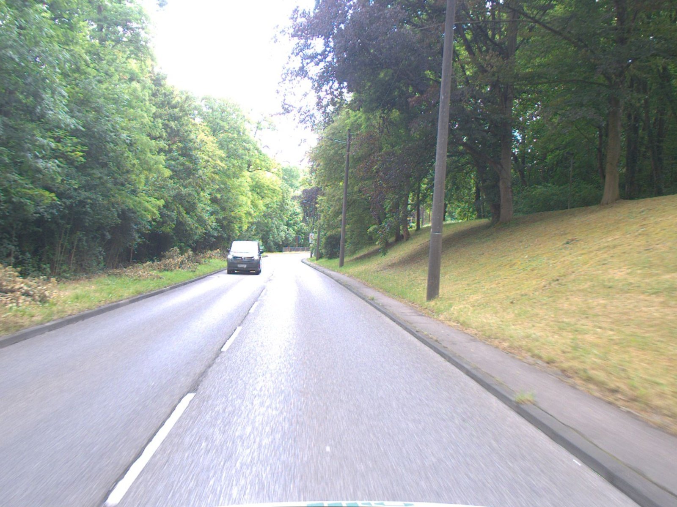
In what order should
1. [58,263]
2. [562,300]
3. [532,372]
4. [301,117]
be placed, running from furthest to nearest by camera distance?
[301,117], [58,263], [562,300], [532,372]

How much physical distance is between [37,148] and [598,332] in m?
16.2

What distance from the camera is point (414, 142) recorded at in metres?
34.9

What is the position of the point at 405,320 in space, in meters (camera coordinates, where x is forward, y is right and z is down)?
(14.72, 1.45, 1.37)

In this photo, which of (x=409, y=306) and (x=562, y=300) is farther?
(x=409, y=306)

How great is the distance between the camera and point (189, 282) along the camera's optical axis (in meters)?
28.0

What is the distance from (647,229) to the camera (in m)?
17.8

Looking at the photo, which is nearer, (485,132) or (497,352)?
(497,352)

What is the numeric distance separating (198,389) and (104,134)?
17581 millimetres

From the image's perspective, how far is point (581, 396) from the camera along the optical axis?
7.05 m

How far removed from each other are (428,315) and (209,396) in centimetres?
944

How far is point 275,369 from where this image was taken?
864 centimetres

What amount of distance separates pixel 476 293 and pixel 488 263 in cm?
559

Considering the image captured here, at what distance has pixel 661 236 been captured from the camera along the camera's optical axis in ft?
54.0

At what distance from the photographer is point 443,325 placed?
13.7 metres

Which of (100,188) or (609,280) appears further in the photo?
(100,188)

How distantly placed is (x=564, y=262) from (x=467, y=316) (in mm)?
4708

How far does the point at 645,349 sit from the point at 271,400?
4.79 meters

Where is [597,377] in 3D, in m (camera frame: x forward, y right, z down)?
(7.93, 2.98, 1.37)

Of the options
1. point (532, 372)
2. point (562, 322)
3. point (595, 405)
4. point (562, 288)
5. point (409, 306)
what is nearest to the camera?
point (595, 405)

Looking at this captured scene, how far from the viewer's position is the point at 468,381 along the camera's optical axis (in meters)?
8.20

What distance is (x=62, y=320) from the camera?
12863 mm

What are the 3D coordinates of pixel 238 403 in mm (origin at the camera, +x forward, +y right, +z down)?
(6757, -991, 1417)
